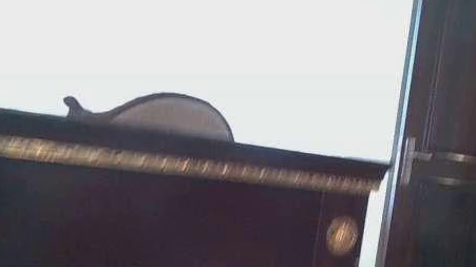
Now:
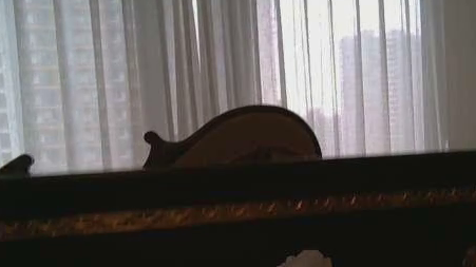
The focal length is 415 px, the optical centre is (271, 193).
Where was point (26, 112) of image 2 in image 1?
out of view
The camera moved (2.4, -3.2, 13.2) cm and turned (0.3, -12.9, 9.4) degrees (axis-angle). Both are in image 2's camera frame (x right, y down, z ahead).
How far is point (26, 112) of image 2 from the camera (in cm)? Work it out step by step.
Match in image 1: out of view, so can't triangulate
Depth by eye ~ 229.8 cm
